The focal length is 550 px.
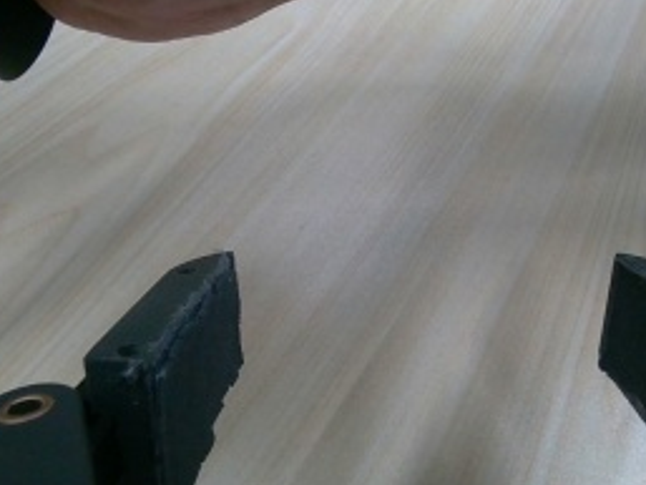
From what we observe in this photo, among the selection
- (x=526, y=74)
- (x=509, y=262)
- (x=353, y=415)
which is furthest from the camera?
(x=526, y=74)

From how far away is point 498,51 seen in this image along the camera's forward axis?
0.210 metres

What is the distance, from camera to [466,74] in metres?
0.203

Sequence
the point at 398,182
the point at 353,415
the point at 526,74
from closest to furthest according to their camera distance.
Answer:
the point at 353,415 < the point at 398,182 < the point at 526,74

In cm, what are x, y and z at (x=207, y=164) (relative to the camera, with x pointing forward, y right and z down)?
(18.4, -3.8, -2.6)

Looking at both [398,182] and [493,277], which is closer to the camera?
[493,277]

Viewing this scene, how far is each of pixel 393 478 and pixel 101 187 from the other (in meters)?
0.127

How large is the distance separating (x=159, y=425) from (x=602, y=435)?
4.21 inches

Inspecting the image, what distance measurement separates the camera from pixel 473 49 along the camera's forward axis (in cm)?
21.2

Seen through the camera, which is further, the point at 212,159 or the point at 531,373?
the point at 212,159

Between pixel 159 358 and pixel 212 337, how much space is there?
0.056ft

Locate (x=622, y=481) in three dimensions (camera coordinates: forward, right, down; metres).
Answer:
(0.119, 0.070, 0.056)

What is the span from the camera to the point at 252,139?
0.190m

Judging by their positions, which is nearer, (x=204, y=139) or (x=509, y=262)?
(x=509, y=262)

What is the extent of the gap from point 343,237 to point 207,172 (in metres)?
0.052

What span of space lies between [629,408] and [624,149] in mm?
92

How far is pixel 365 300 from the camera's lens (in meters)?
0.152

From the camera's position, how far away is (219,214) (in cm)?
17.2

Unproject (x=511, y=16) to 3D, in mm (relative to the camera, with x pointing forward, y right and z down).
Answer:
(222, 79, -95)

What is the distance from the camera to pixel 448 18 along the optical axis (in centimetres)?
22.4

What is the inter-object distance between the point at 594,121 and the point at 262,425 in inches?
5.92

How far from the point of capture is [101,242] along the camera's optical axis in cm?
16.9

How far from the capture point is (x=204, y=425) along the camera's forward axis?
8.5 cm
